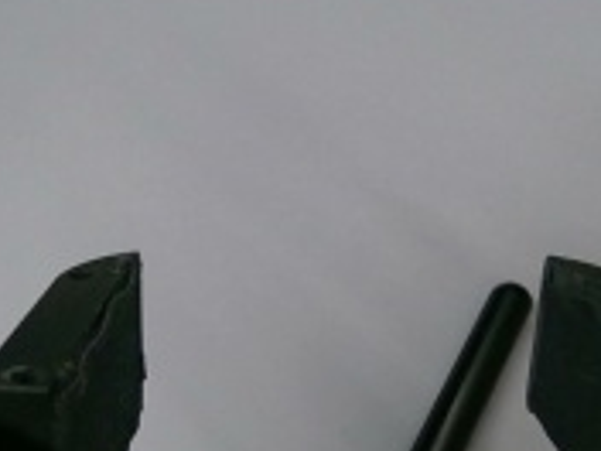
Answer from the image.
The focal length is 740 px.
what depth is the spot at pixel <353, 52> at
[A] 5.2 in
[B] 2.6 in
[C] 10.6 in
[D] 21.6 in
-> C
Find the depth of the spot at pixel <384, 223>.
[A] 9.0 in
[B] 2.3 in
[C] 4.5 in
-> A
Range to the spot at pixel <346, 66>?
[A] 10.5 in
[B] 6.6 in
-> A
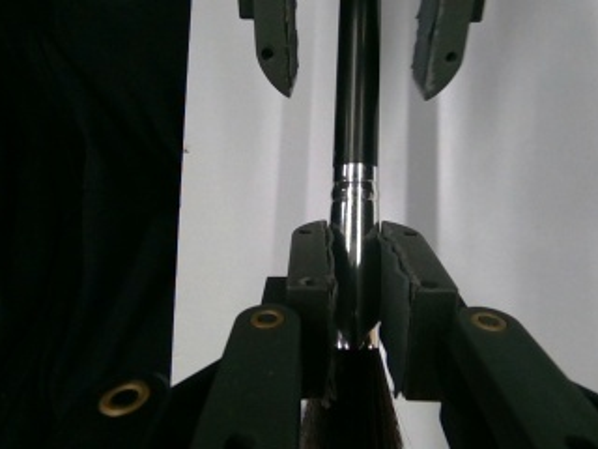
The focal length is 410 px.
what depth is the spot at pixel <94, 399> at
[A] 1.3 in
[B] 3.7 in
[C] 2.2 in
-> C
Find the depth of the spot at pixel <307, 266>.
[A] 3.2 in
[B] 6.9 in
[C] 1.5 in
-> A
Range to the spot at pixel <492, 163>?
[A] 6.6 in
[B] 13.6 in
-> A
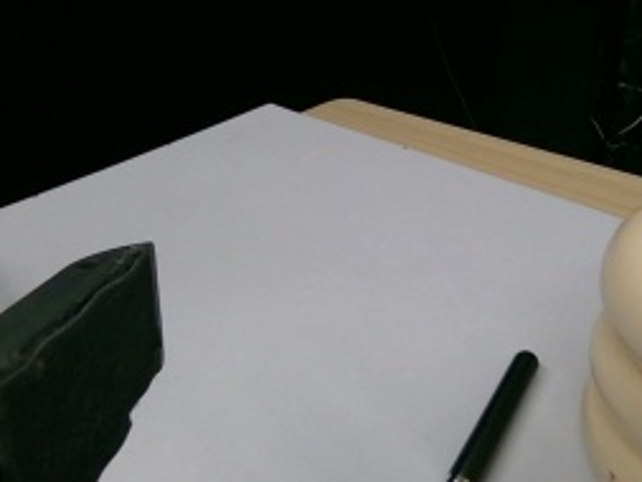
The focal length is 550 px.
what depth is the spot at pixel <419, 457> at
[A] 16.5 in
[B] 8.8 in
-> B
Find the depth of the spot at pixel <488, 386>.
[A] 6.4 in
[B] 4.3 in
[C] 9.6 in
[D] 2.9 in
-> C
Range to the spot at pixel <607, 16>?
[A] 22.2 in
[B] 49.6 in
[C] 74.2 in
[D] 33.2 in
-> B
